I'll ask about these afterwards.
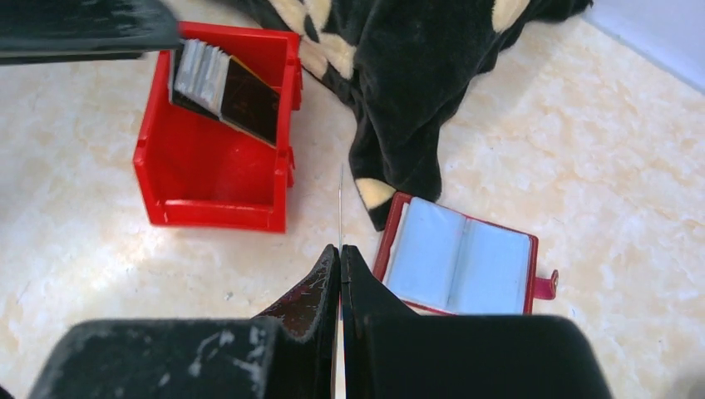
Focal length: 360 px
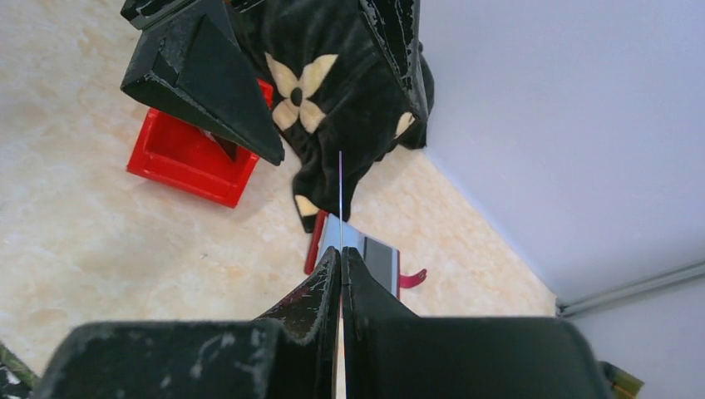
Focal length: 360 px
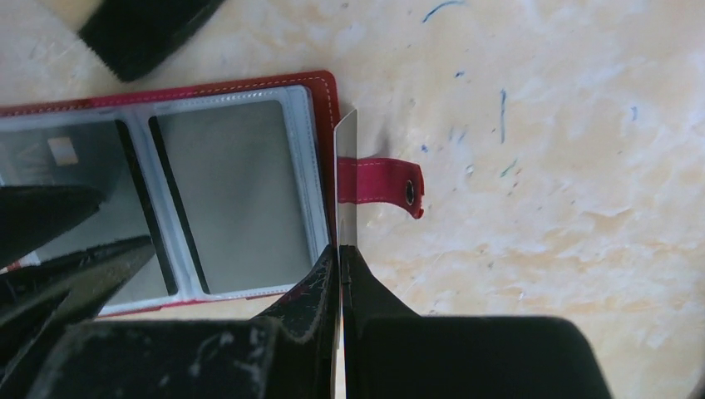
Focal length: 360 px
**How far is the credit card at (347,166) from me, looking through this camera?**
162 millimetres

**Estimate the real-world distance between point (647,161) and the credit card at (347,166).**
154 millimetres

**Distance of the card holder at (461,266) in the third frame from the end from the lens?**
349 millimetres

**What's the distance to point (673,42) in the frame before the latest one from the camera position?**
557 millimetres

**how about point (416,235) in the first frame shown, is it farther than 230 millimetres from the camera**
Yes

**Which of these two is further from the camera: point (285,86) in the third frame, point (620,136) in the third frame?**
Point (620,136) in the third frame

